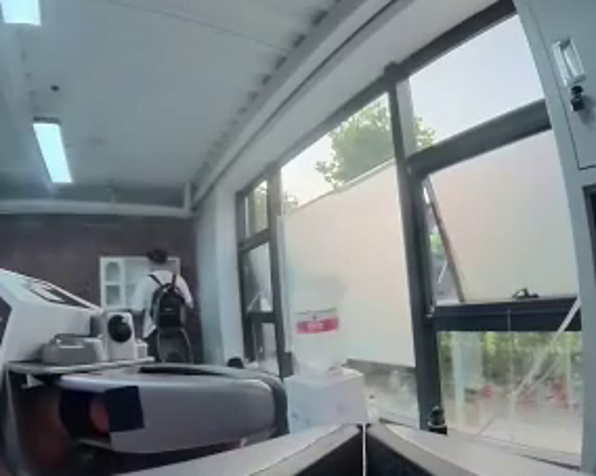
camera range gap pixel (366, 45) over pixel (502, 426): 0.5 m
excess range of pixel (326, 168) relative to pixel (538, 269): 1.5 m
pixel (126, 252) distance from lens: 4.2 m
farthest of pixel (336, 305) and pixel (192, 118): pixel (192, 118)
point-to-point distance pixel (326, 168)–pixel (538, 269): 1.8 m
